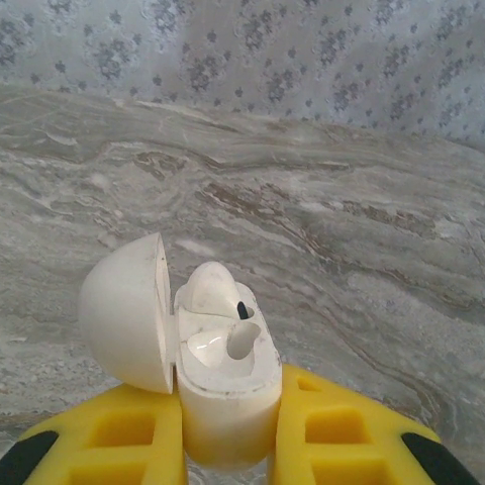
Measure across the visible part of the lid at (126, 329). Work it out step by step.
Physical size ≈ 2.7 cm
Opposite edges: (119, 249), (131, 384)
Apparent size = √((131 − 119)² + (384 − 249)²) = 136 px
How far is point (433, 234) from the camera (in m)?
0.444
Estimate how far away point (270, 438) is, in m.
0.074
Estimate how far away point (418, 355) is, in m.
0.307
